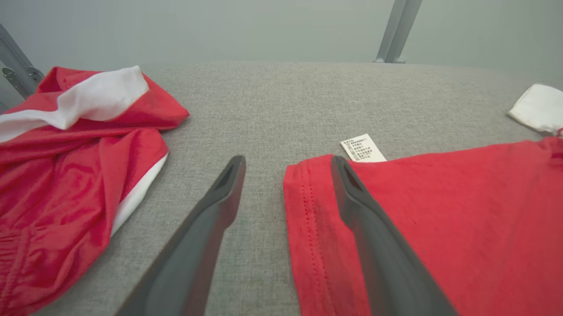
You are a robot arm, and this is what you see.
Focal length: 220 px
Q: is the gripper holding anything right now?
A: No, it looks empty.
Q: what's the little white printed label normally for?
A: It normally gives information about the item, such as care instructions or size.
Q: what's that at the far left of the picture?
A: It's a crumpled piece of shiny red fabric with white parts, possibly a garment.
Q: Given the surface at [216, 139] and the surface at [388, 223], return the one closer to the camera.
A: the surface at [388, 223]
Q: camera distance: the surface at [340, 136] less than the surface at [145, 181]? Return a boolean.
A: false
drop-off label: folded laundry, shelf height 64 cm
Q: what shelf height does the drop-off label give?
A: 64 cm
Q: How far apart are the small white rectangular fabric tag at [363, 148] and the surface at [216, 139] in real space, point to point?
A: approximately 12.4 cm
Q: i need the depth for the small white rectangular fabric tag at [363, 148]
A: approximately 17.8 cm
